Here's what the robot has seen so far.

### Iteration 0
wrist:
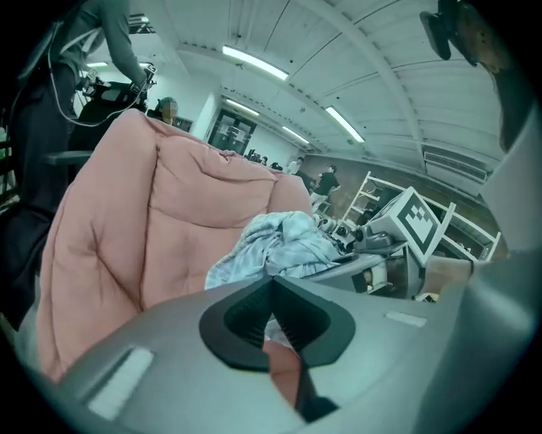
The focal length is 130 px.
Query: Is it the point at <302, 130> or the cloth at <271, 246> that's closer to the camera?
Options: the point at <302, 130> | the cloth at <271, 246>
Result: the cloth at <271, 246>
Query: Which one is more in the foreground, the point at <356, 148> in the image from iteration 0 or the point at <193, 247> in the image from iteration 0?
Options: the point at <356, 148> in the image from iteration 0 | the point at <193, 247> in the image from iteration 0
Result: the point at <193, 247> in the image from iteration 0
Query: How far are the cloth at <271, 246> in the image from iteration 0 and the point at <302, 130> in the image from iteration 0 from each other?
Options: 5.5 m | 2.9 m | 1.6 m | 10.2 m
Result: 5.5 m

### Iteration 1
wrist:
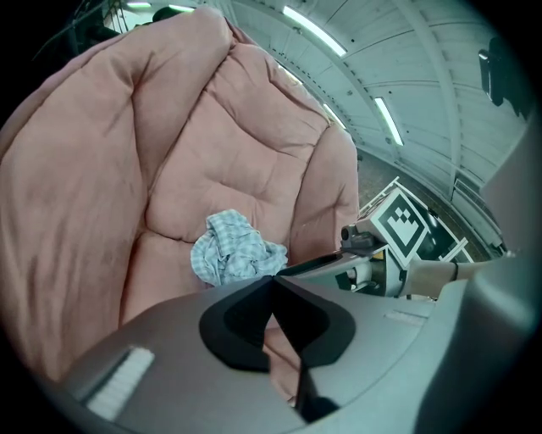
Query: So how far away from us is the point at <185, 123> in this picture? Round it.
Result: 0.2 m
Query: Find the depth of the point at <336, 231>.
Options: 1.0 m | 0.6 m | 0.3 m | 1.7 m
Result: 0.3 m
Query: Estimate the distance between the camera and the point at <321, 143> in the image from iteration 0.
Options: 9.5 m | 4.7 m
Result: 4.7 m
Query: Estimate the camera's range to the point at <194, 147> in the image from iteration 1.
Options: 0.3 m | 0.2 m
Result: 0.2 m
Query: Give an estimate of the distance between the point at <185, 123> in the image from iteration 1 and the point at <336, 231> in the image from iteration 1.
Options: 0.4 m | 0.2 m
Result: 0.4 m
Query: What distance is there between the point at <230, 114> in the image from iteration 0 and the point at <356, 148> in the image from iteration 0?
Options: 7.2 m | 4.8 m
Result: 4.8 m
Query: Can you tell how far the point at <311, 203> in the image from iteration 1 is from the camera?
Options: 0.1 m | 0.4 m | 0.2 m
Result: 0.4 m
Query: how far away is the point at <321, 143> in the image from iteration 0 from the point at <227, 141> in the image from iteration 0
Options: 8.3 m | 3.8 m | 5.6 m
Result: 3.8 m
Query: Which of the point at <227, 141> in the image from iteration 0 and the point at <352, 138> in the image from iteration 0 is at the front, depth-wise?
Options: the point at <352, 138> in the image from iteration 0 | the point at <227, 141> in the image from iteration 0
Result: the point at <352, 138> in the image from iteration 0
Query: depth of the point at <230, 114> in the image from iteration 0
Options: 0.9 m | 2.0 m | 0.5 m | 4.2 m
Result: 4.2 m
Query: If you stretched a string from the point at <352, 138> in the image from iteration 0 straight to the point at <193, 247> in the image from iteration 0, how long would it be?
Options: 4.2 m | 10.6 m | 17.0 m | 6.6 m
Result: 4.2 m
